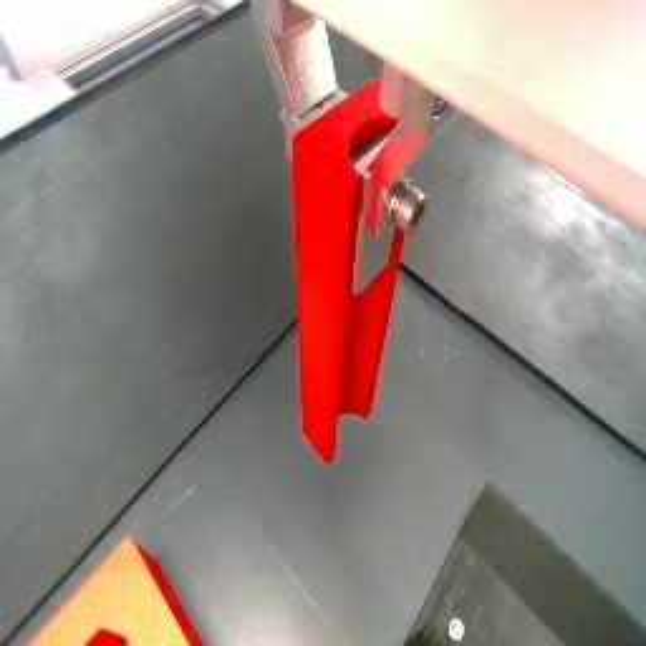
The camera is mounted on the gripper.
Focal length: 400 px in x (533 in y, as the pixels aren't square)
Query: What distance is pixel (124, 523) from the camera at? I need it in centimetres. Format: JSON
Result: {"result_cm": 31.7}
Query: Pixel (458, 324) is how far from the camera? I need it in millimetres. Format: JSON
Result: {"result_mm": 405}
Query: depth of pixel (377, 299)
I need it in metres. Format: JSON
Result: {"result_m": 0.185}
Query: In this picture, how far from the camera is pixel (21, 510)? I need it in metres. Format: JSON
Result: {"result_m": 0.278}
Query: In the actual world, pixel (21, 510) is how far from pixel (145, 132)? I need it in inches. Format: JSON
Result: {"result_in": 9.1}
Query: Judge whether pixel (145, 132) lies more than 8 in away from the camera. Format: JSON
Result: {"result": true}
